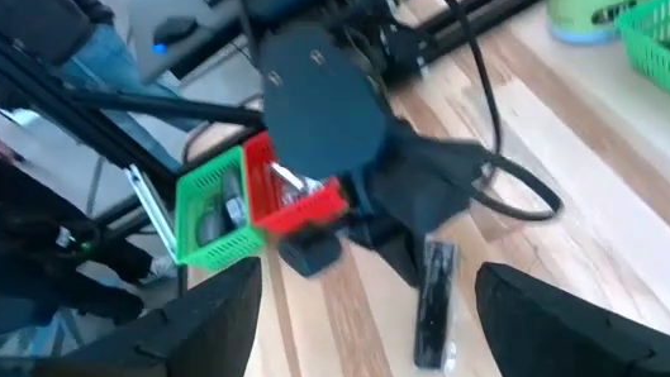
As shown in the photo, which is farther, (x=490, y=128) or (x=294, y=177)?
(x=294, y=177)

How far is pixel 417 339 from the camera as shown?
1.180ft

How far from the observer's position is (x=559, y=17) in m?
0.48

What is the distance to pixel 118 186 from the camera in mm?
2478

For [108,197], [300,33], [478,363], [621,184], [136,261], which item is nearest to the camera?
[300,33]

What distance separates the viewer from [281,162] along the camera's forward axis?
216 mm

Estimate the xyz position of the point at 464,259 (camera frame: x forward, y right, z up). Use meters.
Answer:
(0.400, 0.126, -0.070)

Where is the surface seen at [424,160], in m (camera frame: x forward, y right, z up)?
(0.267, 0.058, 0.018)

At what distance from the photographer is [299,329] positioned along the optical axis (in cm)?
43.5

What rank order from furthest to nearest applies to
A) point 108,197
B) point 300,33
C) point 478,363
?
point 108,197, point 478,363, point 300,33

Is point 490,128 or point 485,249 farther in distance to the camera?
point 490,128

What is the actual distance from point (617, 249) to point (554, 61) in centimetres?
25.1

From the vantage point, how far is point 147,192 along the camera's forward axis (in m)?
0.58

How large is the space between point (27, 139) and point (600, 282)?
4.33 metres

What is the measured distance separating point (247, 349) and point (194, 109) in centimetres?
50.8

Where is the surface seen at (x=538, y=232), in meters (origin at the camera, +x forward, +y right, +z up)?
(0.384, 0.190, -0.041)

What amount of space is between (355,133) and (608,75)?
15.19 inches

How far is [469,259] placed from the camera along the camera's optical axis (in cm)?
39.8

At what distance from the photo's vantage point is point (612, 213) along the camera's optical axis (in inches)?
14.37

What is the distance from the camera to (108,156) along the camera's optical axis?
563mm

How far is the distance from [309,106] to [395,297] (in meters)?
0.26

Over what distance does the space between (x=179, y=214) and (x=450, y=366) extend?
38.8cm

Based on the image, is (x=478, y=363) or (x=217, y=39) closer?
(x=478, y=363)
